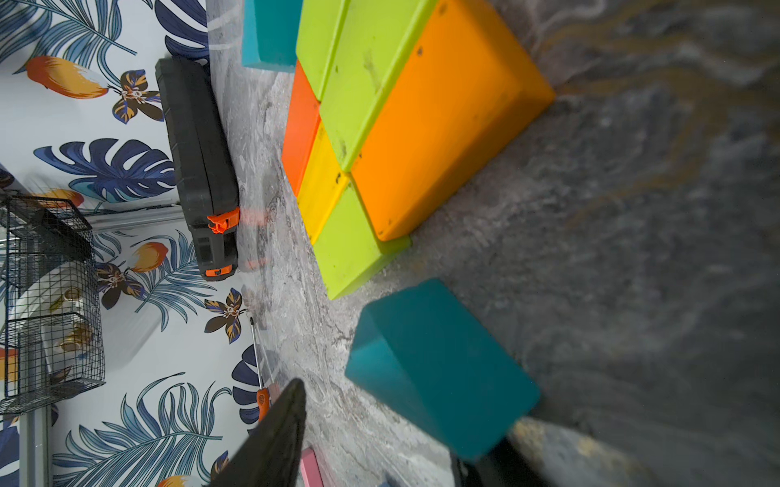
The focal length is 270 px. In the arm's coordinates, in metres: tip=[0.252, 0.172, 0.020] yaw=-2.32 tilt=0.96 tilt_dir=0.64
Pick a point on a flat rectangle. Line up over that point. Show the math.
Flat rectangle: pixel (401, 126)
Spot straight below the gripper: (421, 368)
Offset right in the image ≈ 0.002 m
Offset up in the image ≈ 0.082 m
Image right, in the arm's axes = (cos(yaw), sin(yaw)) = (cos(-2.32), sin(-2.32)) = (-0.681, -0.732)
Image up, in the arm's axes = (-sin(yaw), cos(yaw)) = (0.732, -0.681)
Move = offset right · image right + offset up · image up = 0.002 · (-0.681, -0.732) + 0.082 · (0.732, -0.681) = (0.059, -0.057) m
Goal = tip + move = (0.252, 0.172) + (0.059, -0.057) = (0.311, 0.115) m
Distance to move = √(0.059² + (-0.057)²) = 0.082 m
Lined up before the move (within 0.02 m)? 0.082 ≥ 0.02, so no
